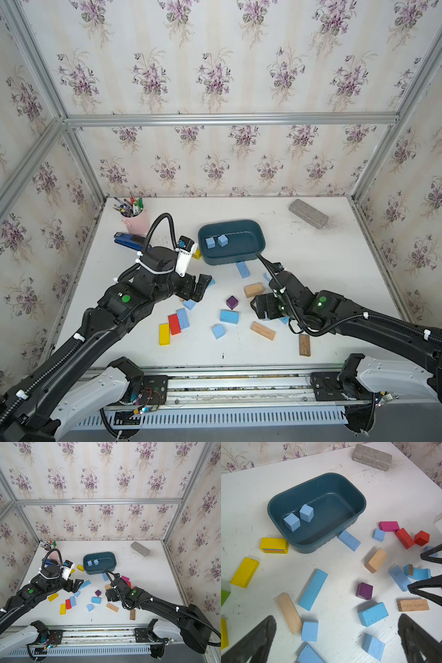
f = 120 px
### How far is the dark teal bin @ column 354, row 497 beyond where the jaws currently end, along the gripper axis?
35cm.

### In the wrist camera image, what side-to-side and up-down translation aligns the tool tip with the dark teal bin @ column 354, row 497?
Right by 5cm; up by 5cm.

